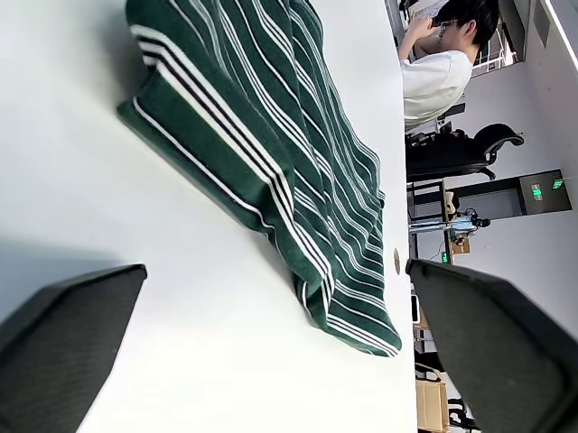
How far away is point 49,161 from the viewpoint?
0.314 feet

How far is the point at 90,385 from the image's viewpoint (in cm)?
7.3

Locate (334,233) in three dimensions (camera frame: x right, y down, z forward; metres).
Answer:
(0.044, -0.002, 0.256)

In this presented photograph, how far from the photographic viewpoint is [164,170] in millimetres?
124

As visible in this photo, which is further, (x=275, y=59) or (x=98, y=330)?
(x=275, y=59)

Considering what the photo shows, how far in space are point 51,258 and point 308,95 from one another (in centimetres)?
21.6

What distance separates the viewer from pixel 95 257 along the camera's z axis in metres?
0.104

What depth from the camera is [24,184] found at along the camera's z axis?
89 mm

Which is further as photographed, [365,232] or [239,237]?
[365,232]

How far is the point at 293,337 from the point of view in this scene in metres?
0.193

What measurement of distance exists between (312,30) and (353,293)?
25.1 centimetres

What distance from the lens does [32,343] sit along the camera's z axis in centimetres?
5.3

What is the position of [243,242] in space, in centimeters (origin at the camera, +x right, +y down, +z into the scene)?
(-2.6, 0.4, 16.0)

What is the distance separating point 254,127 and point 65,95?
0.072 meters

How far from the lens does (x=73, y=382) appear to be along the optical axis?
66mm

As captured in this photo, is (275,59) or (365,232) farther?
(365,232)

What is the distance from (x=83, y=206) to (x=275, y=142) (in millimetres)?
88

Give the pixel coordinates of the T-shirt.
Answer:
(270, 162)
